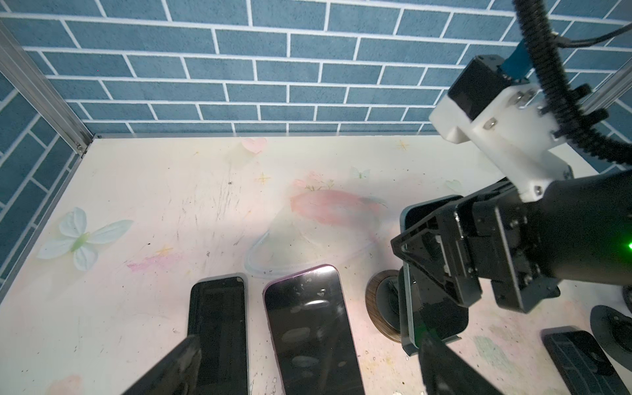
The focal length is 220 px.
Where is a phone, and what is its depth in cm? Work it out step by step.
Location: (303, 299)
Edge pixels: (273, 345), (350, 328)
Apparent size = √((350 - 273)² + (345 - 328)²) = 79 px
Actual size ≈ 7.1 cm
Distance = focal length × actual size / apparent size = 220 × 7.1 / 79 = 19.8 cm
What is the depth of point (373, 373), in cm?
27.5
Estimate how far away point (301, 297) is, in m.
0.195
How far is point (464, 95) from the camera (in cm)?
13.9
